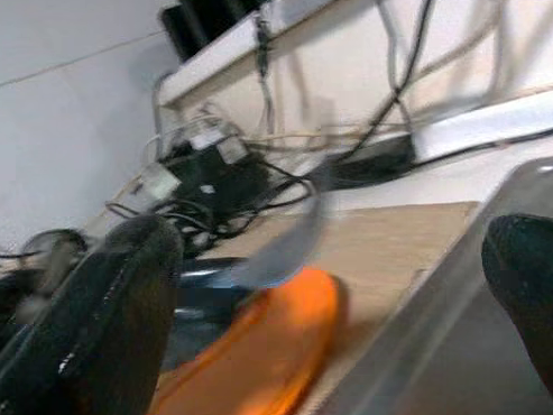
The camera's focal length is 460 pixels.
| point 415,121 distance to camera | 51.1 cm. |
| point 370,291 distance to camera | 31.7 cm. |
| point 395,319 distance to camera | 27.3 cm. |
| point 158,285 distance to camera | 8.3 cm. |
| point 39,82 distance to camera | 78.8 cm. |
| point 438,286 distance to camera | 28.4 cm. |
